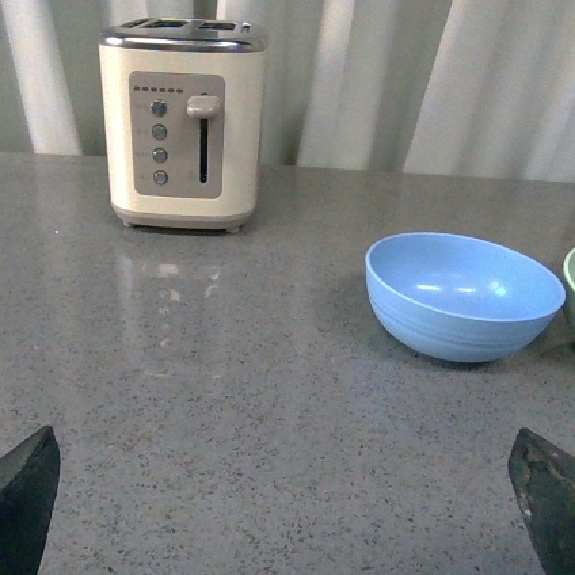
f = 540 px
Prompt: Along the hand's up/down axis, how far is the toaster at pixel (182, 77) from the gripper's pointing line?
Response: Up: 0.028 m

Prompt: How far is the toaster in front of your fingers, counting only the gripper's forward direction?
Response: 0.437 m

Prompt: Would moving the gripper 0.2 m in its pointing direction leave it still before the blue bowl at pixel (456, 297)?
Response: Yes

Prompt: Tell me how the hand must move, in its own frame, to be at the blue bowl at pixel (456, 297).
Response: Right: 0.174 m; down: 0.122 m; forward: 0.312 m

